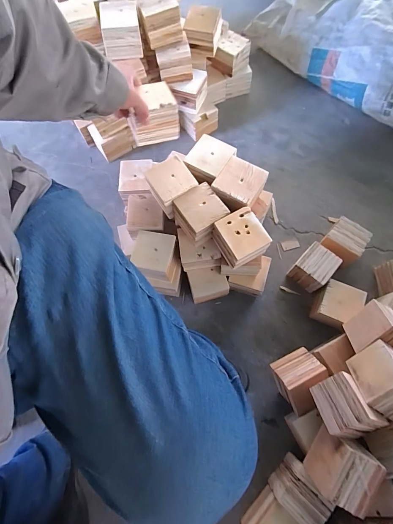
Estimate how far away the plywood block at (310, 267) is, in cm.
69.9
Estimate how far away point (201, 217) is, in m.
0.572
